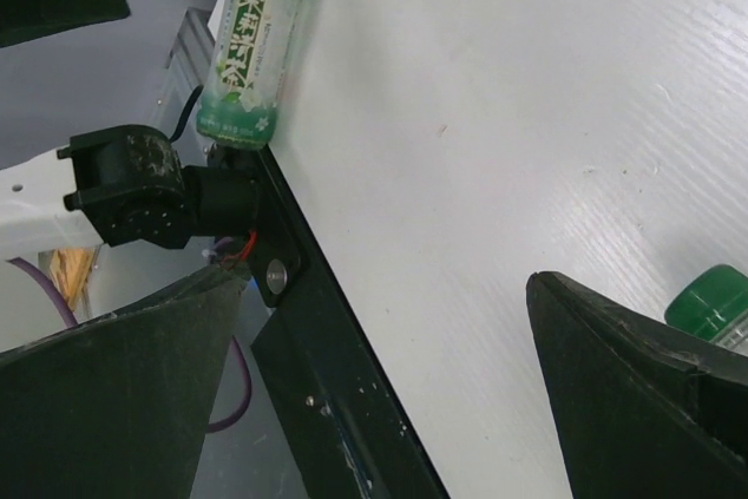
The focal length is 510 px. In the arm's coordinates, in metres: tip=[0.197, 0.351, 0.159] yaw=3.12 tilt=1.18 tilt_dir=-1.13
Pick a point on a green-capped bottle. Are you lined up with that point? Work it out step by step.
Green-capped bottle: pixel (714, 299)
Going straight down, the gripper lands at: (603, 274)
Gap right in the picture ≈ 0.059 m
Gap up in the picture ≈ -0.008 m
Picture right, in the arm's axes = (cos(yaw), sin(yaw)) = (cos(3.12), sin(3.12)) = (-1.000, 0.022)
Picture up, in the arm's axes = (-sin(yaw), cos(yaw)) = (-0.022, -1.000)
Move = gap right × picture right + gap up × picture up = 0.059 × (-1.000, 0.022) + (-0.008) × (-0.022, -1.000) = (-0.059, 0.009) m
Goal = tip + move = (0.197, 0.351) + (-0.059, 0.009) = (0.138, 0.360) m
Distance to move = √((-0.059)² + 0.009²) = 0.060 m
Lined up (within 0.02 m)? 0.060 ≥ 0.02, so no
